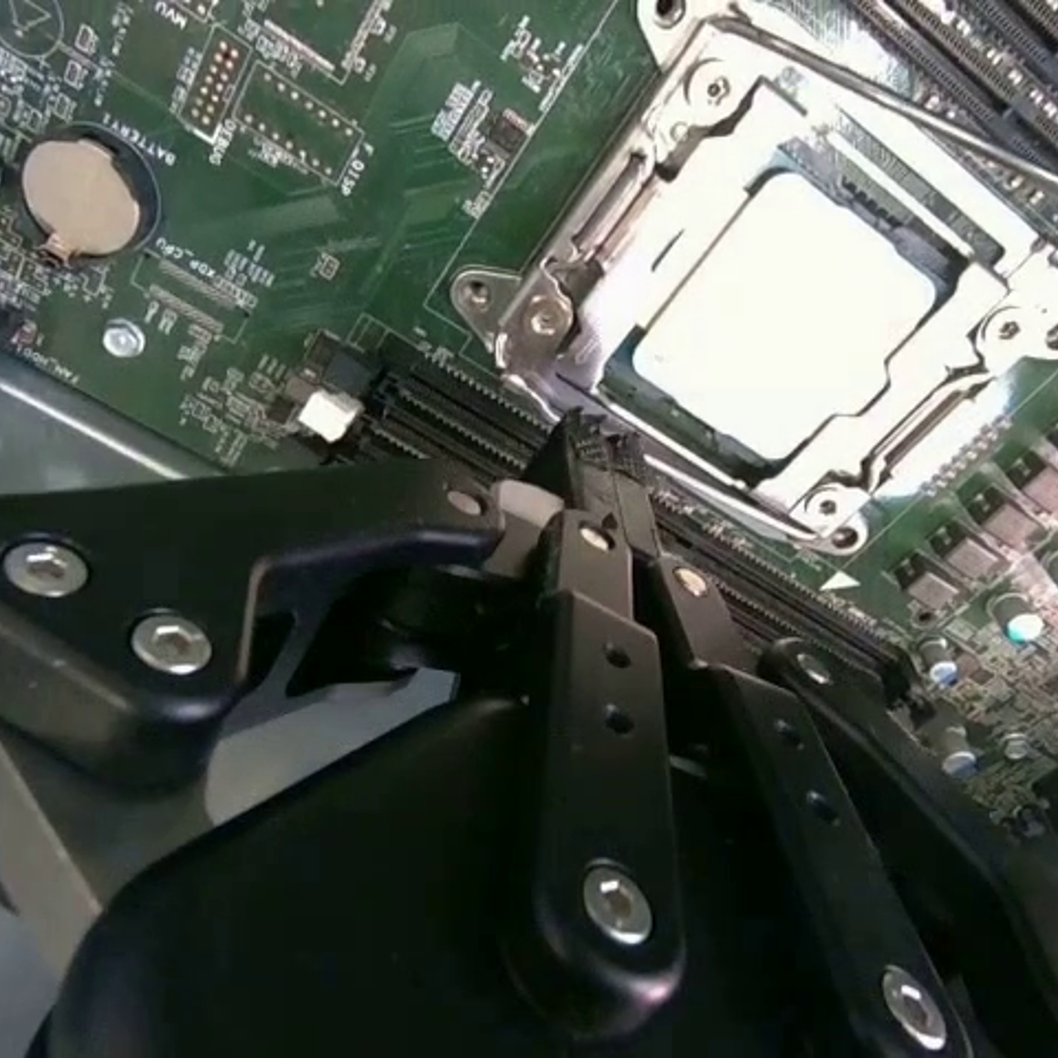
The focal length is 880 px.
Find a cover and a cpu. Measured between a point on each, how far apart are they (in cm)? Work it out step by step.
Cover: pixel (721, 170), depth ≈ 14.2 cm
Cpu: pixel (796, 307), depth ≈ 15.3 cm
Offset across the image ≈ 2.5 cm
Depth offset = 15.3 − 14.2 = 1.1 cm
Distance = √(offset across the image² + depth offset²) = √(2.5² + 1.1²) = 2.7 cm
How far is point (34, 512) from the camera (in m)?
0.08
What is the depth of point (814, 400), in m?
0.16
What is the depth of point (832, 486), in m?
0.17
